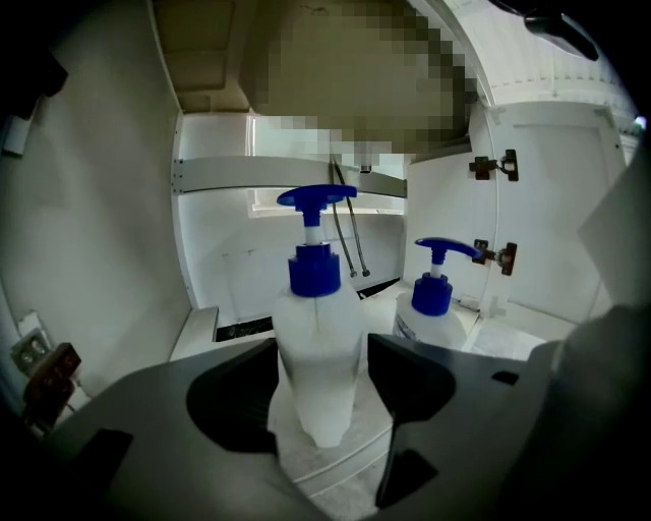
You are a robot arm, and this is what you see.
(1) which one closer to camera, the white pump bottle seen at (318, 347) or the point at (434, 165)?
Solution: That would be the white pump bottle seen at (318, 347).
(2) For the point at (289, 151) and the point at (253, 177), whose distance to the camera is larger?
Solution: It would be the point at (289, 151).
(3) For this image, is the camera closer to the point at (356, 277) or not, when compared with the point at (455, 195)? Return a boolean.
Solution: false
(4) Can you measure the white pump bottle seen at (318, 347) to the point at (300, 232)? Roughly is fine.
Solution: Straight line: 438 millimeters.
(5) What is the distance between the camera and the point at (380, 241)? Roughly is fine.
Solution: Roughly 656 millimeters.
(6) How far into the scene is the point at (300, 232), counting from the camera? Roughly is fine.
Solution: Its depth is about 472 millimeters.
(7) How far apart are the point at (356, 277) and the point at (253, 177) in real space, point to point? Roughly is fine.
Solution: Just about 503 millimeters.
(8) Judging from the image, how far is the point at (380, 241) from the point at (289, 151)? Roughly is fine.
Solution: About 505 millimeters, straight-line.
